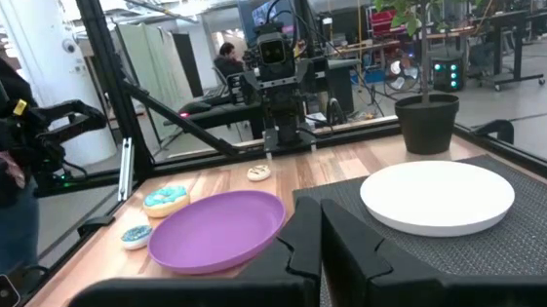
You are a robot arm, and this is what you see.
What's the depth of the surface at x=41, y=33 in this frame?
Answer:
2.72 metres
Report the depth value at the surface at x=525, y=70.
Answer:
3.98 metres
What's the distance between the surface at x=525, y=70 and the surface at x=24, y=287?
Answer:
5.25 metres
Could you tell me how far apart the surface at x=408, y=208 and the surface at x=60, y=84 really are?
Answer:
3.26 metres
